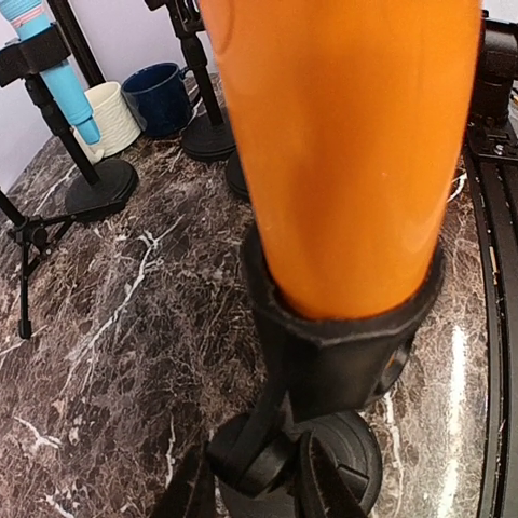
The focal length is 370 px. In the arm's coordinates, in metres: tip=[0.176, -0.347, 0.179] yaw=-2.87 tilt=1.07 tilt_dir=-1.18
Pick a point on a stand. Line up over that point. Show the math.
Stand: at (108, 182)
Spot straight below the gripper: (255, 456)
Offset right in the image ≈ -0.221 m
Offset up in the image ≈ 0.338 m
Image right, in the arm's axes = (cos(yaw), sin(yaw)) = (cos(-2.87), sin(-2.87)) = (-0.963, -0.268)
Image up, in the arm's axes = (-sin(yaw), cos(yaw)) = (0.268, -0.963)
Move = offset right * image right + offset up * image up = -0.221 * (-0.963, -0.268) + 0.338 * (0.268, -0.963) = (0.303, -0.266) m
New position = tip + move = (0.176, -0.347) + (0.303, -0.266) = (0.479, -0.613) m
Length of the move = sqrt(0.303^2 + (-0.266)^2) = 0.403 m
Lined up before moving (within 0.02 m)? 0.403 >= 0.02, so no
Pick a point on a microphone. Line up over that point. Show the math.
Microphone: at (26, 15)
Spot straight below the gripper: (255, 456)
Offset right in the image ≈ -0.194 m
Offset up in the image ≈ 0.324 m
Image right, in the arm's axes = (cos(yaw), sin(yaw)) = (cos(-2.87), sin(-2.87)) = (-0.963, -0.268)
Image up, in the arm's axes = (-sin(yaw), cos(yaw)) = (0.268, -0.963)
Move = offset right * image right + offset up * image up = -0.194 * (-0.963, -0.268) + 0.324 * (0.268, -0.963) = (0.274, -0.260) m
New position = tip + move = (0.176, -0.347) + (0.274, -0.260) = (0.450, -0.607) m
Length of the move = sqrt(0.274^2 + (-0.260)^2) = 0.378 m
Lined up before moving (within 0.02 m)? 0.378 >= 0.02, so no
